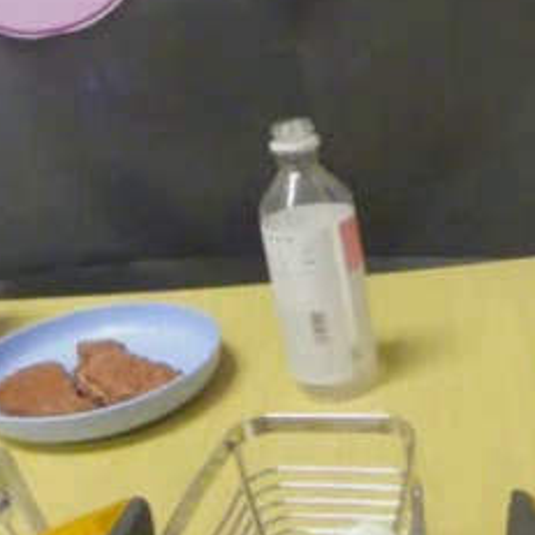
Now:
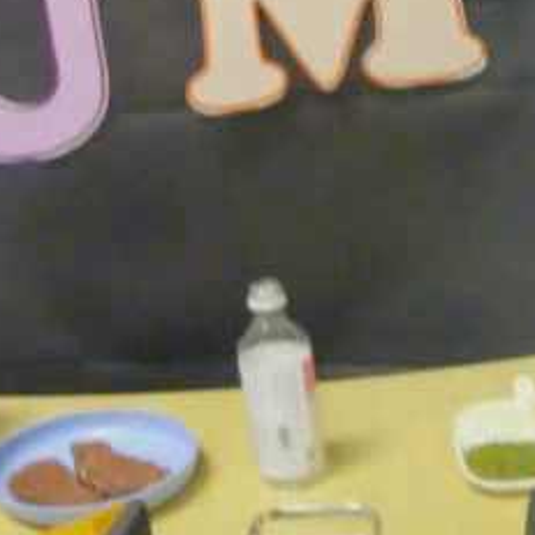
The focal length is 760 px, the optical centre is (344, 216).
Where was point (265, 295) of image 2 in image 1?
[291, 135]
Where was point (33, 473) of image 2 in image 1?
[26, 379]
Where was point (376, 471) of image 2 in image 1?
[442, 376]
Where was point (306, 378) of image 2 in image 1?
[348, 249]
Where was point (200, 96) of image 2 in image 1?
out of view
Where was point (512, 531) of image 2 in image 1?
out of view
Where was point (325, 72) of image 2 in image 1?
out of view
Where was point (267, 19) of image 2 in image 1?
out of view
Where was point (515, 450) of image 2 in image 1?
out of view
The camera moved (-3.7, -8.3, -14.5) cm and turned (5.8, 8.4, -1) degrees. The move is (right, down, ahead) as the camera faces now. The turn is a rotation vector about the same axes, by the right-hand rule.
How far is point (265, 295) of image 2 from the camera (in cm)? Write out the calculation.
In image 1: (291, 135)
Lens distortion: too large to triangulate
Depth by eye ≈ 61.4 cm
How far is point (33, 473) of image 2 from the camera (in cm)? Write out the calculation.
In image 1: (26, 379)
Lens distortion: too large to triangulate
Depth by eye ≈ 63.5 cm
